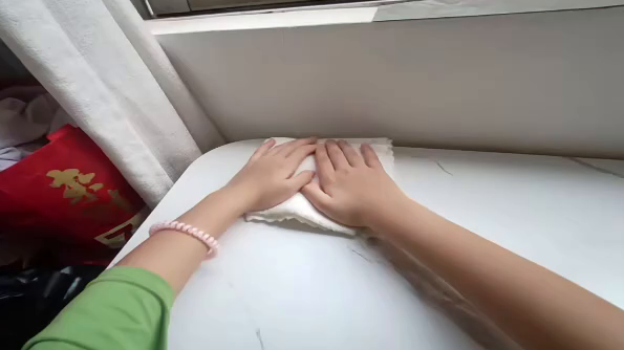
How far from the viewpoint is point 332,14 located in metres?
0.359

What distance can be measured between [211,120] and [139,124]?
12.6 centimetres

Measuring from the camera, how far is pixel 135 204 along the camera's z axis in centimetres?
44.6

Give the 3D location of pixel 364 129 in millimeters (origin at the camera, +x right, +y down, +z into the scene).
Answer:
(62, -75, 442)

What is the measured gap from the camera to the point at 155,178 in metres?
0.418

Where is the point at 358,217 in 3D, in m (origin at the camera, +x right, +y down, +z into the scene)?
(0.043, 0.053, 0.336)

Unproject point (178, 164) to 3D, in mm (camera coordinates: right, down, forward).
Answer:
(-190, -20, 454)

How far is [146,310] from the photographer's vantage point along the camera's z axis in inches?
8.11

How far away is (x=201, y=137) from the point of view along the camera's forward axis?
1.590ft

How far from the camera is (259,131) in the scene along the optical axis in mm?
489

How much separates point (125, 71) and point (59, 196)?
0.677ft

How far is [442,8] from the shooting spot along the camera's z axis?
336 mm

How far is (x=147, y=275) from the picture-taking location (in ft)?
0.726

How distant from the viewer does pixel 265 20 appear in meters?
0.370
